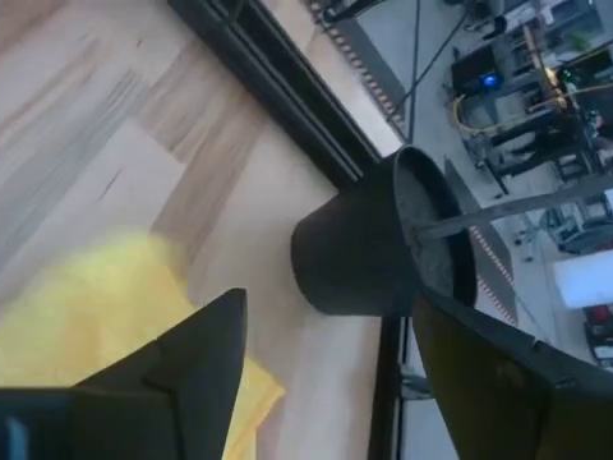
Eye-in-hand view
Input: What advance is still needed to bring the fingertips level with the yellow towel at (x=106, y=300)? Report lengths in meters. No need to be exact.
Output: 0.08 meters
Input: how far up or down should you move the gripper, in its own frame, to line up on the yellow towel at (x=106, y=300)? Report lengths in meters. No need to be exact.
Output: 0.04 meters down
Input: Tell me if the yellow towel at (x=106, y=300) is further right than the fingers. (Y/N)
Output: N
